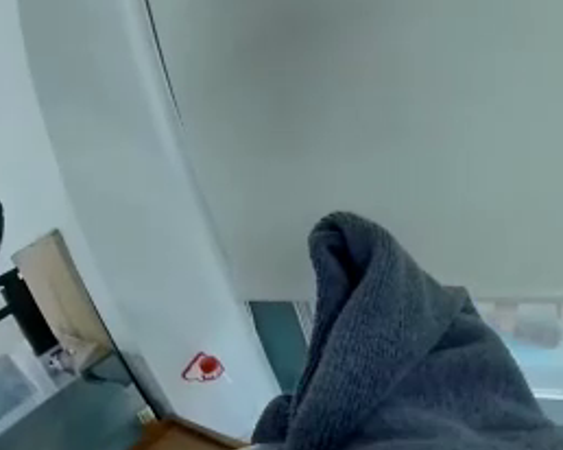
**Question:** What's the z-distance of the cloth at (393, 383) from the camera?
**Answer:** 79 mm

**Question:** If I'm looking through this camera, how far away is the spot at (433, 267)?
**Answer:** 389 mm

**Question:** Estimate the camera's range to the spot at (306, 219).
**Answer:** 493 mm

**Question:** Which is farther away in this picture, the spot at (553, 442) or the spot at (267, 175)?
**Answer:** The spot at (267, 175)

